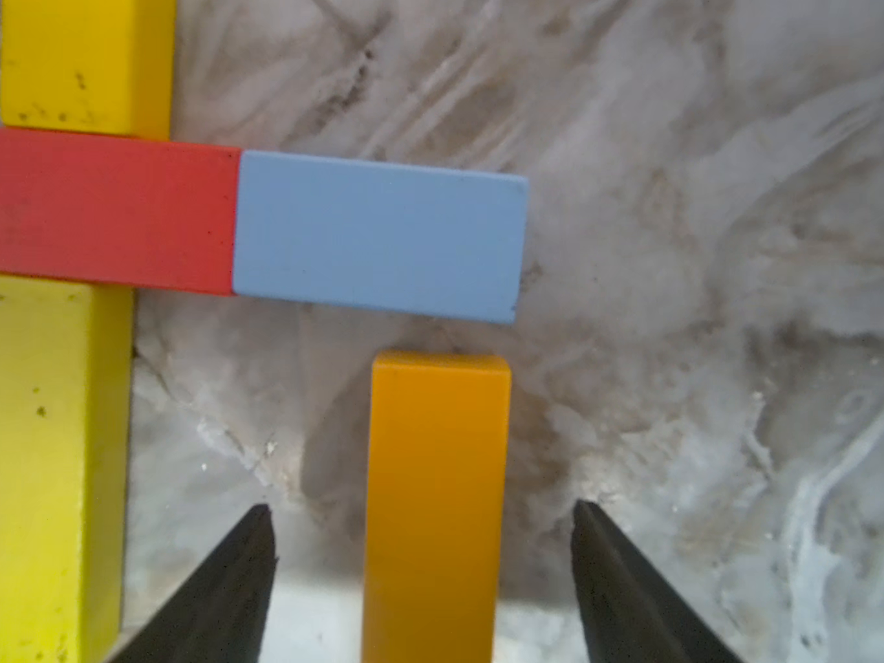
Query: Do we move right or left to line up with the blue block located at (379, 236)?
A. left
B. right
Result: A.
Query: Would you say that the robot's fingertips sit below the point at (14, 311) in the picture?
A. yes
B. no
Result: A.
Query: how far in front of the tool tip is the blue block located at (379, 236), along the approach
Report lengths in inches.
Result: 0.8 inches
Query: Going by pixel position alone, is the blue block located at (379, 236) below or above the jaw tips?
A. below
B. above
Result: B.
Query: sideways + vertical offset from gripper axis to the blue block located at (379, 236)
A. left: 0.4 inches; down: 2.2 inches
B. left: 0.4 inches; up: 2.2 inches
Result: B.
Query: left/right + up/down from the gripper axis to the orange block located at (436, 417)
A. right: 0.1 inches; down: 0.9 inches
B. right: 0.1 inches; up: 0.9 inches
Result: B.
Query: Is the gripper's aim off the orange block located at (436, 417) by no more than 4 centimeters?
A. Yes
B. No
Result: A.
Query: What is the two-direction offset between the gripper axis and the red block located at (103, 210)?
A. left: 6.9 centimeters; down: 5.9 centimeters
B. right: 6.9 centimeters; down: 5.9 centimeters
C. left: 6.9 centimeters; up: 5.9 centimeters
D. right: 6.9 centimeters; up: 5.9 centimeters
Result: C.
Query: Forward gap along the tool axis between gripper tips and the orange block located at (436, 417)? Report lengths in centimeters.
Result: 0.7 centimeters
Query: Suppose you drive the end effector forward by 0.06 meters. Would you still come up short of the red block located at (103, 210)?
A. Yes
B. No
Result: B.
